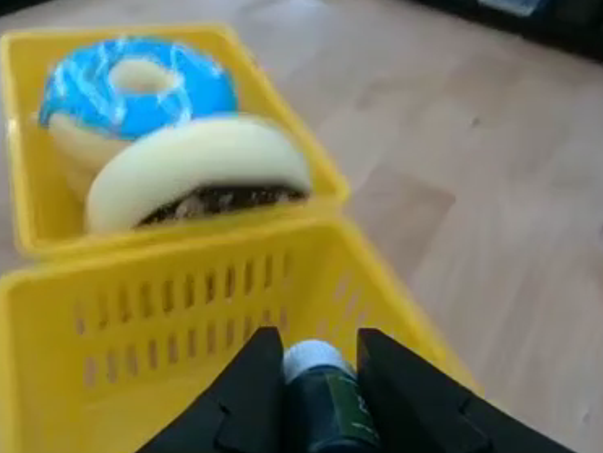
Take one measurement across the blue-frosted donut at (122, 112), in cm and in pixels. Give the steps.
Real size ≈ 7.6 cm
Edges: (46, 89), (234, 89)
Size in the image = 234 - 46 = 188 px
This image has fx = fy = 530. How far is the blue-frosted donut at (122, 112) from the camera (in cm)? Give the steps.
Depth = focal length × real size / size in the image = 530 × 7.6 / 188 = 21.4 cm
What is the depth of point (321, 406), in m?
0.079
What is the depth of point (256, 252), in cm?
17.3
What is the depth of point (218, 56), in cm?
27.2
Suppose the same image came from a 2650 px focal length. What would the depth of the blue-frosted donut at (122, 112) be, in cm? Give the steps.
Depth = focal length × real size / size in the image = 2650 × 7.6 / 188 = 107.1 cm
